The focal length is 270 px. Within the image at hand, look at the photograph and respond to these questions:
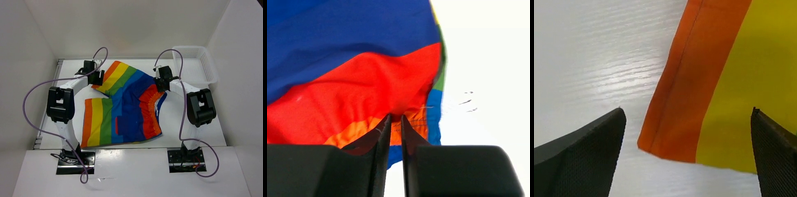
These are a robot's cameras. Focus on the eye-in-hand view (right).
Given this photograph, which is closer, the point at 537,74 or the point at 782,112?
the point at 782,112

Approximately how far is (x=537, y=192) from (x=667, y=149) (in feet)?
0.442

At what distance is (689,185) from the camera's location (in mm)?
219

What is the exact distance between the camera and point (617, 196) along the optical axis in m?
0.233

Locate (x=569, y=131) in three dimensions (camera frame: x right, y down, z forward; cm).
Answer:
(-7.7, 2.7, 22.9)

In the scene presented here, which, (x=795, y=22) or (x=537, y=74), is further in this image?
(x=537, y=74)

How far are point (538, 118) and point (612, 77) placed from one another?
0.237 ft

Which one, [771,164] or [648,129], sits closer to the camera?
[771,164]

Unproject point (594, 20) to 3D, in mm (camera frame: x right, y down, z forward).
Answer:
(-53, -58, 207)

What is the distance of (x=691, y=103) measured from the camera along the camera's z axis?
19.5 centimetres

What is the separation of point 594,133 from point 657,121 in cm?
9.3

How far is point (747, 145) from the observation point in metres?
0.191

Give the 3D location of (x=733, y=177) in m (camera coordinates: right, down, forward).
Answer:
(0.053, 0.062, 0.212)

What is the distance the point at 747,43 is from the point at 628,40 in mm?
88

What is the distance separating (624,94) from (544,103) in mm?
67

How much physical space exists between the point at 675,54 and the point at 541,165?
0.129 m

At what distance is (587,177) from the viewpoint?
0.352 ft

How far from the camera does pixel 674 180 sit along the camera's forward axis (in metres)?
0.221

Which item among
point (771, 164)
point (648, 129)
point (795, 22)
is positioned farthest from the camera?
point (648, 129)

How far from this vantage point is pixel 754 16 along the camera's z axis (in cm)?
17.8

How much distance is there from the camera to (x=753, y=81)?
18.5 centimetres

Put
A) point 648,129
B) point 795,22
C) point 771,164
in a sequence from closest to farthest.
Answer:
point 771,164 < point 795,22 < point 648,129

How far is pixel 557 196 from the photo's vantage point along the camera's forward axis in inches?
3.38
